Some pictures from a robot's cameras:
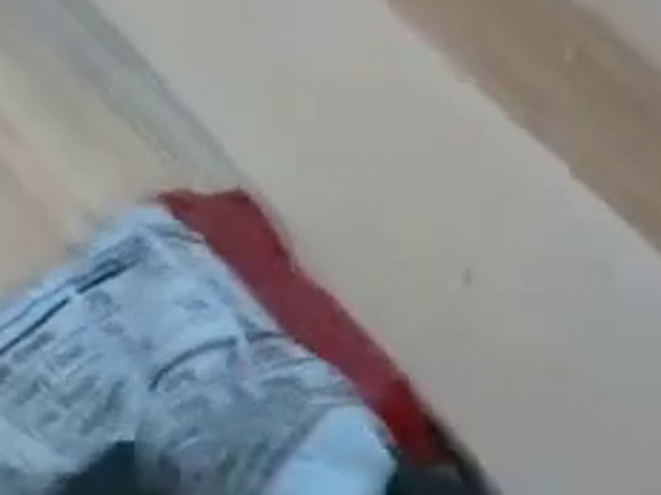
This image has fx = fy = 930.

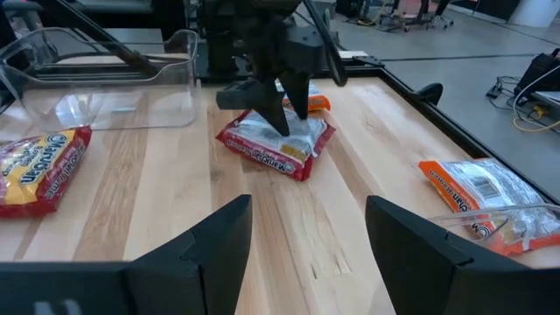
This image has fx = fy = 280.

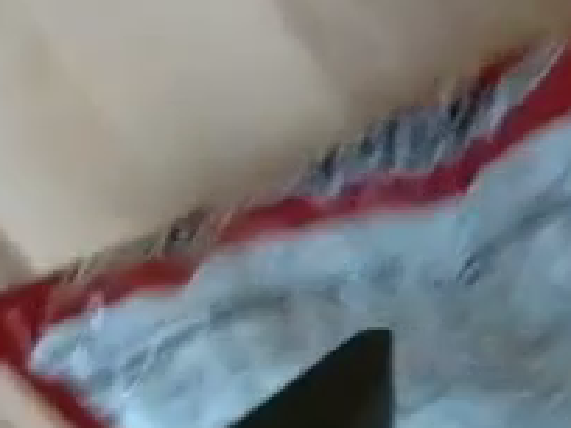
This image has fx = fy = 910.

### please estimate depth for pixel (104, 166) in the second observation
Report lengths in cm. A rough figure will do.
38

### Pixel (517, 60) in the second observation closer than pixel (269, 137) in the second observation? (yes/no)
no

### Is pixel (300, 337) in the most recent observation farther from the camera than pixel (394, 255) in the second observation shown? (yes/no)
yes

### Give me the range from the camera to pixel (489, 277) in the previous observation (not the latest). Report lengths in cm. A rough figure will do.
5

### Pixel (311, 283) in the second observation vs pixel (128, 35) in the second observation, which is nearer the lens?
pixel (311, 283) in the second observation

